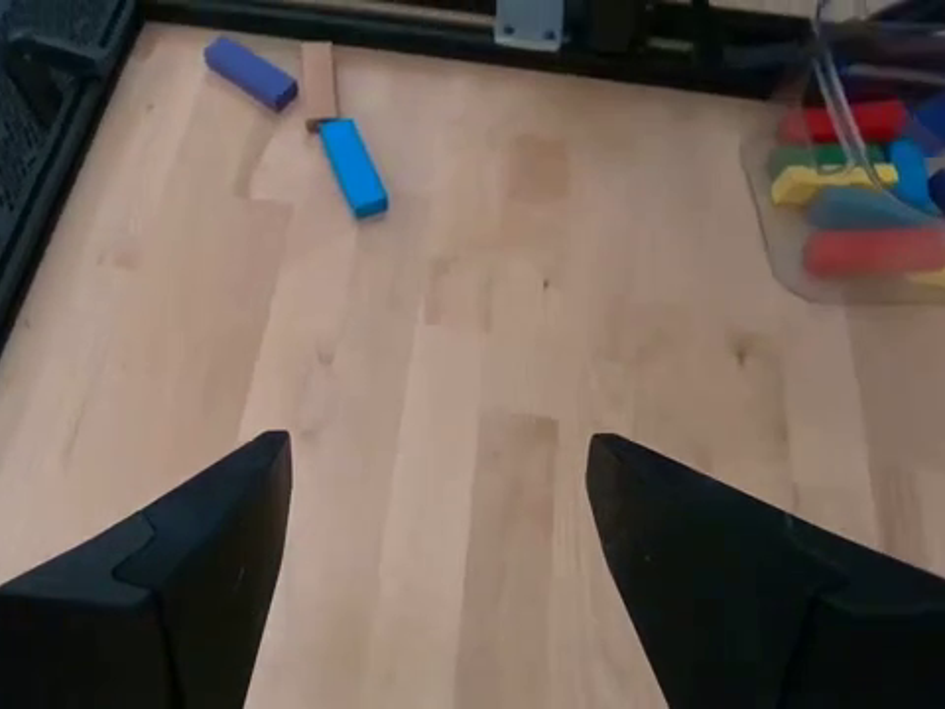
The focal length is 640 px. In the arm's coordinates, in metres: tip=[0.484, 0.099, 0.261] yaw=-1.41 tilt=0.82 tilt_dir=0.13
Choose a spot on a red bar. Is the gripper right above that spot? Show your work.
Red bar: pixel (847, 253)
Where the gripper would land: (389, 616)
Gap right in the picture ≈ 0.307 m
Gap up in the picture ≈ 0.222 m
Picture right, in the arm's axes = (cos(yaw), sin(yaw)) = (cos(-1.41), sin(-1.41)) = (0.160, -0.987)
Picture up, in the arm's axes = (-sin(yaw), cos(yaw)) = (0.987, 0.160)
Move = gap right × picture right + gap up × picture up = 0.307 × (0.160, -0.987) + 0.222 × (0.987, 0.160) = (0.268, -0.267) m
Target = tip + move = (0.484, 0.099) + (0.268, -0.267) = (0.752, -0.168) m
Distance to move = √(0.268² + (-0.267)²) = 0.378 m
Lined up (within 0.02 m)? 0.378 ≥ 0.02, so no
